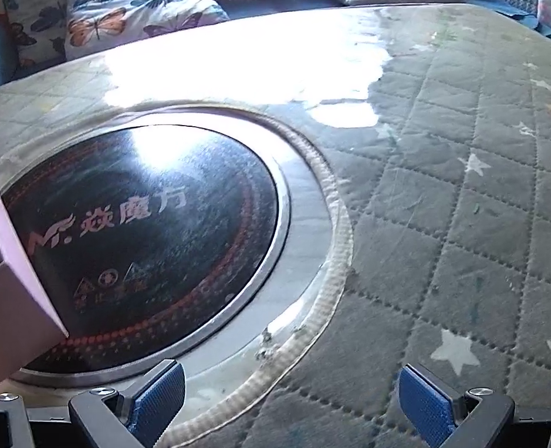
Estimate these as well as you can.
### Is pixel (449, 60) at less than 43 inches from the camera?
yep

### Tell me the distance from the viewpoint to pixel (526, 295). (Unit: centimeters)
approximately 21.0 centimeters

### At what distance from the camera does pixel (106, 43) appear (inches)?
approximately 53.3 inches

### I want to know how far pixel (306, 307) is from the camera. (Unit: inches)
approximately 8.5 inches

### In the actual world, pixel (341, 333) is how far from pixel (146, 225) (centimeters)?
approximately 14.4 centimeters

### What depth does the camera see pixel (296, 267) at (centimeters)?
approximately 23.9 centimeters

